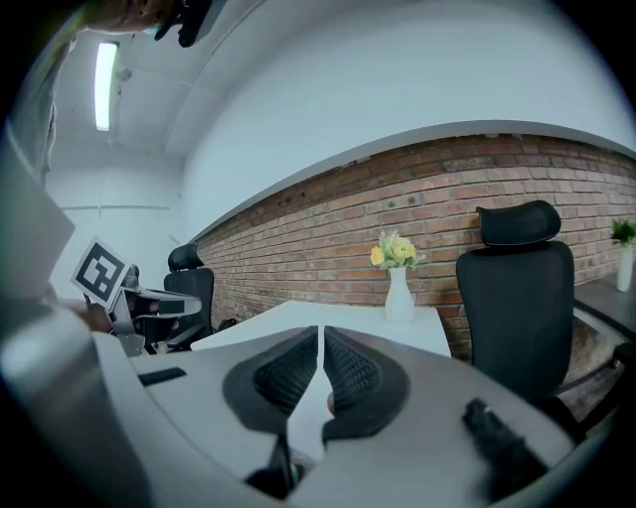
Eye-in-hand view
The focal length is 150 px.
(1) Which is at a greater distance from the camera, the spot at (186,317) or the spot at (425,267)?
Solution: The spot at (186,317).
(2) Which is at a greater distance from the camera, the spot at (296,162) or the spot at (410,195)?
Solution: The spot at (296,162).
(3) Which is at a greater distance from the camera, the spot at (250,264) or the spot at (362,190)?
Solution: The spot at (250,264).
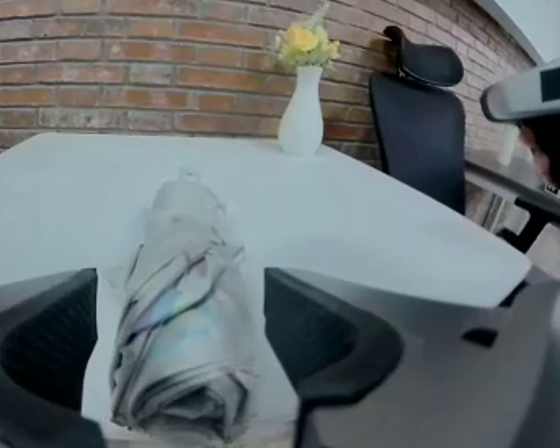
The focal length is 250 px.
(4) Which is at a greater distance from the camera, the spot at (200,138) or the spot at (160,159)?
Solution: The spot at (200,138).
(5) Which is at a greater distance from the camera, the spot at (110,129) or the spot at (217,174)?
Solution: The spot at (110,129).
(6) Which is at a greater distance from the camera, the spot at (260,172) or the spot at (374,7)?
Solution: The spot at (374,7).
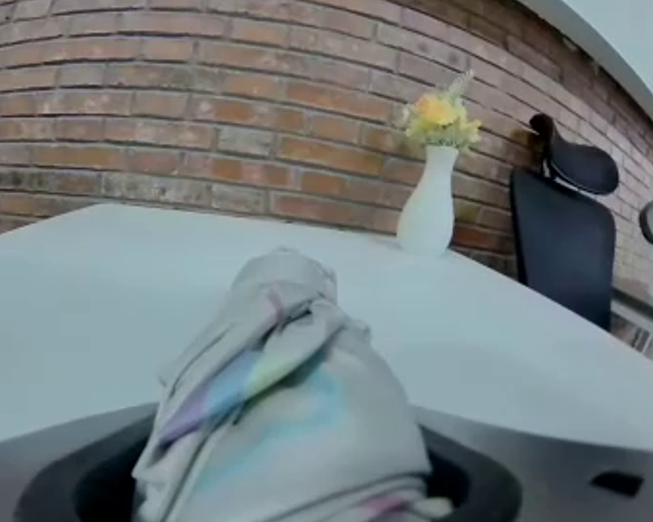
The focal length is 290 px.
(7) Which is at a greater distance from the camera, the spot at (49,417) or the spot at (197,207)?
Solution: The spot at (197,207).
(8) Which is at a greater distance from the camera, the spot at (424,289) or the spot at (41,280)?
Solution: The spot at (424,289).
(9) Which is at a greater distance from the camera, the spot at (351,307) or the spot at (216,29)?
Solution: The spot at (216,29).
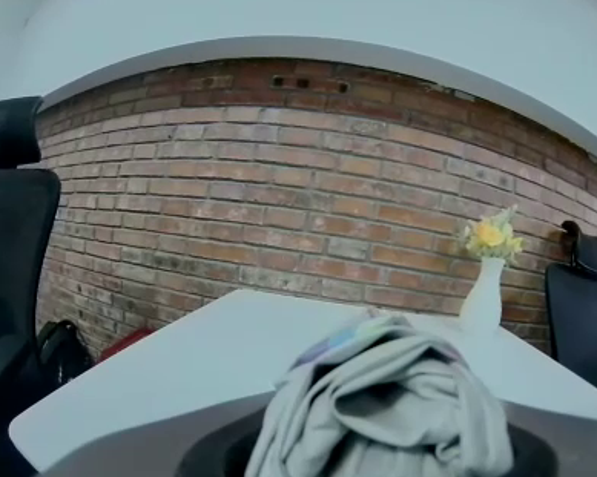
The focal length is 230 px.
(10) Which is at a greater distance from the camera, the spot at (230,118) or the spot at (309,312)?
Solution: The spot at (230,118).
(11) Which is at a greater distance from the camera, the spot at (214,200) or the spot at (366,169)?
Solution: The spot at (214,200).
